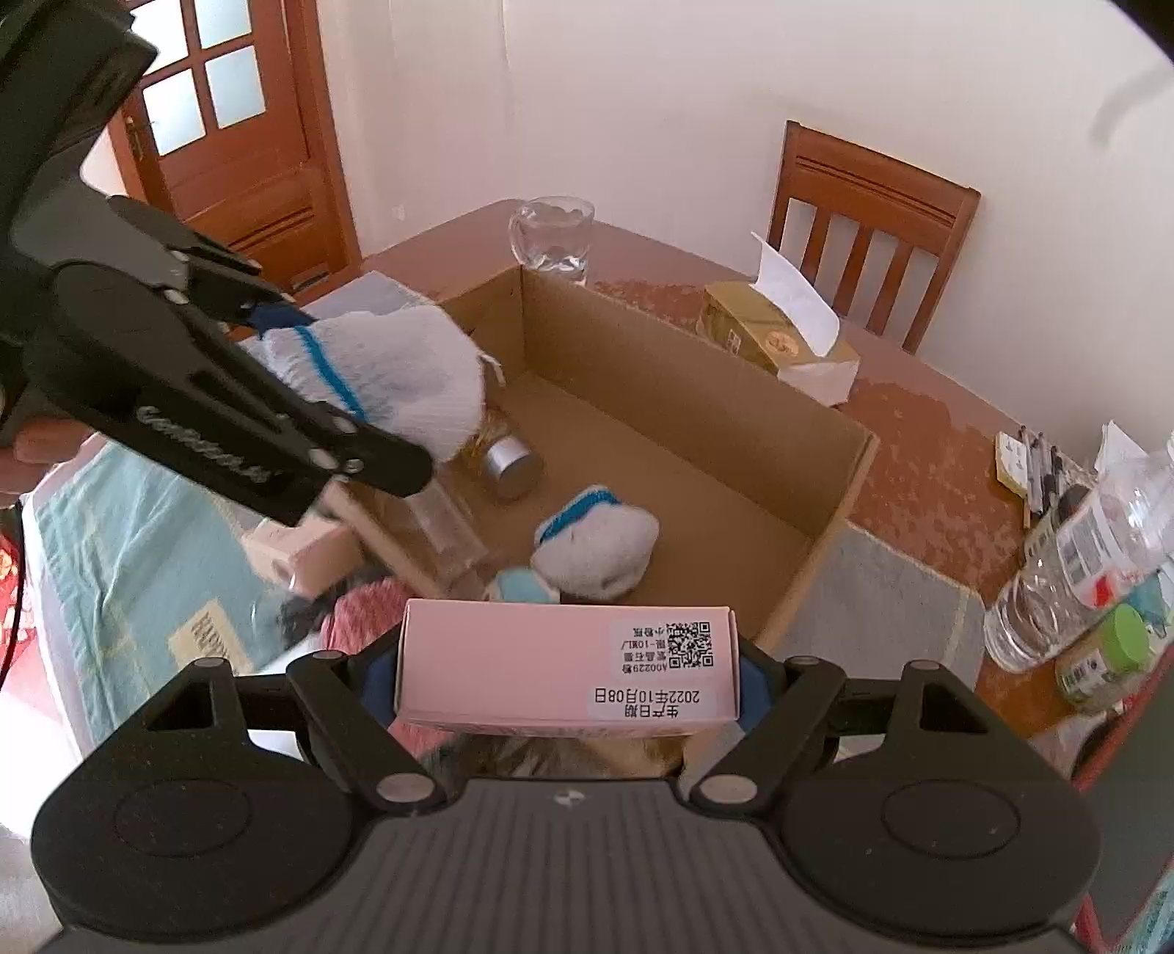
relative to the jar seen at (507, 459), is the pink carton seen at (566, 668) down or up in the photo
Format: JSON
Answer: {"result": "down"}
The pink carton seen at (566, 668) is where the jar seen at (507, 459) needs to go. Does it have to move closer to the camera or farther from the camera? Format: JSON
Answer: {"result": "closer"}
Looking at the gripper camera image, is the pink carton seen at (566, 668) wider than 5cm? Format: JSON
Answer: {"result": false}
